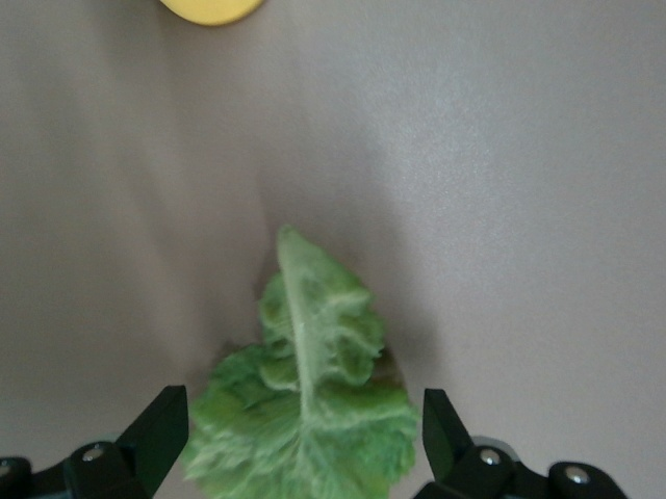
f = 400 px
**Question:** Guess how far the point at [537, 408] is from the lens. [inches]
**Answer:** 8 inches.

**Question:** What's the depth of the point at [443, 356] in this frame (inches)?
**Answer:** 8 inches.

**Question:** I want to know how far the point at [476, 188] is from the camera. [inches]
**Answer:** 7 inches.

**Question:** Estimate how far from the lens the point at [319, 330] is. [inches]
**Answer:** 7 inches.

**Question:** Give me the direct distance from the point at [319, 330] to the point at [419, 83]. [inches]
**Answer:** 5 inches.

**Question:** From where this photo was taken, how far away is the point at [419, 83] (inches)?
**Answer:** 7 inches.

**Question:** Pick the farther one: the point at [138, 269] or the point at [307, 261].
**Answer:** The point at [138, 269].

